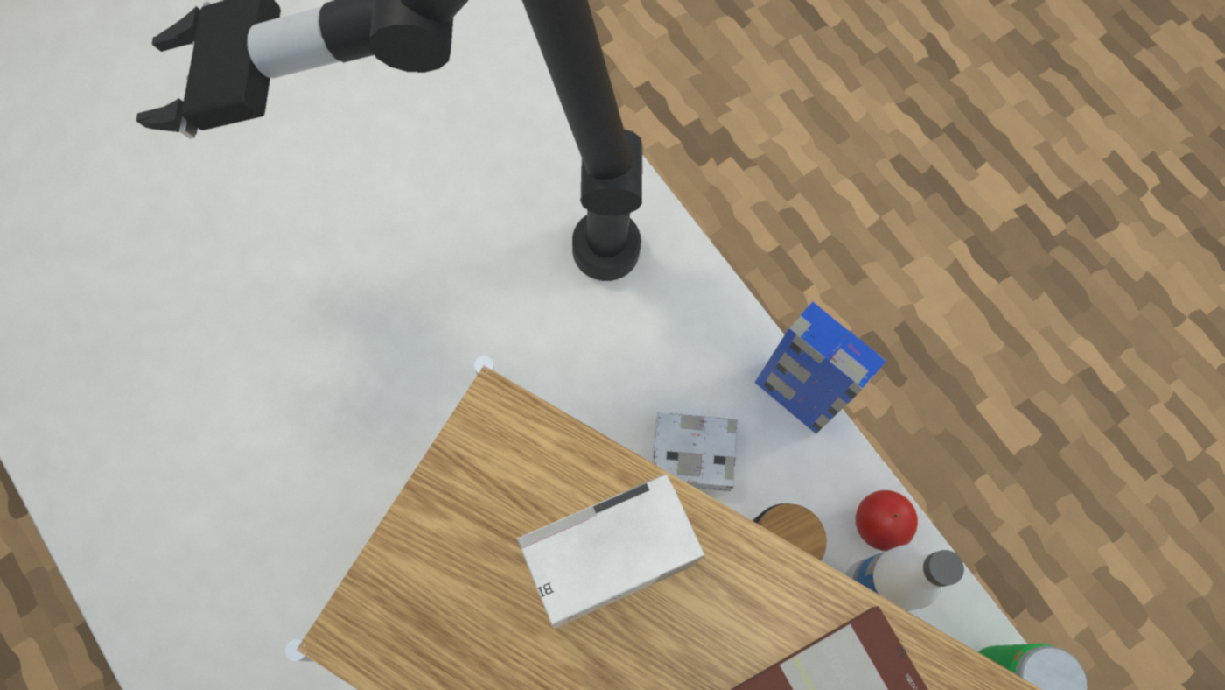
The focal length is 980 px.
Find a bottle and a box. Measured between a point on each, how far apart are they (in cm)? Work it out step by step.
Bottle: at (908, 574), depth: about 89.5 cm
Box: at (610, 550), depth: about 64.4 cm
Difference across the image: about 28.2 cm
Depth difference = 89.5 - 64.4 = 25.1 cm
Straight-line distance = sqrt(difference across the image^2 + depth difference^2) = sqrt(28.2^2 + 25.1^2) = 37.8 cm
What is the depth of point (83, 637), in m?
1.619
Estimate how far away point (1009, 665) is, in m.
0.942
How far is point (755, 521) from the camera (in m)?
0.990
